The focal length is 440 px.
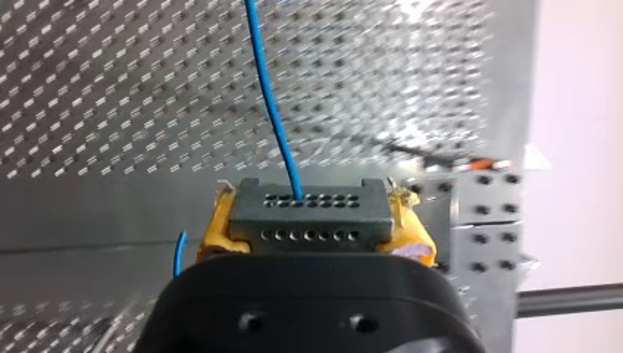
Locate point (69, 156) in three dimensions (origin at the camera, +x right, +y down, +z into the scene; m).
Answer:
(-0.214, -0.022, 0.393)

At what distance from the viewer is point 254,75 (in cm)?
40.1

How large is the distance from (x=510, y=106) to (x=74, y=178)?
41.7 centimetres

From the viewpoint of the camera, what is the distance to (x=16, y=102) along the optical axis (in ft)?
1.248

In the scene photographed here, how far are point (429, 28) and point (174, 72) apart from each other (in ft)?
0.780

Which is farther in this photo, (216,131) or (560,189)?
(560,189)

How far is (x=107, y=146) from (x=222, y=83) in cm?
11.8

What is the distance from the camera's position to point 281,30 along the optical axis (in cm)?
39.8

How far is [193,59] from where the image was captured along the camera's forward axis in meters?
0.392

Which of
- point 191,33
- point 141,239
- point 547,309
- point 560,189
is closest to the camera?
point 191,33

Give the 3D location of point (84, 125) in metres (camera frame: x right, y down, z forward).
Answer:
(-0.199, -0.049, 0.391)

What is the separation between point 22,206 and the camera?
0.396 meters

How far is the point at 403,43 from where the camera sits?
41.1 cm

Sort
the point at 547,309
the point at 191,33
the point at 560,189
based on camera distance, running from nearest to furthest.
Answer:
the point at 191,33
the point at 560,189
the point at 547,309

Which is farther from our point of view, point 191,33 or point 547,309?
point 547,309

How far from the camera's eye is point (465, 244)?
452 mm

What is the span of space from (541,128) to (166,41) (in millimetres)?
378

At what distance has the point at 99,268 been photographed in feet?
1.355

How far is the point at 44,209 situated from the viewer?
0.399 m

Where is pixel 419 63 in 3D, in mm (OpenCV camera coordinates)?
(103, -111, 417)

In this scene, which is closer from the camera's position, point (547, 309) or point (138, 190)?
point (138, 190)

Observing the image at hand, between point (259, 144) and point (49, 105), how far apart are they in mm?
184

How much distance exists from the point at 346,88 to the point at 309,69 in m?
0.039
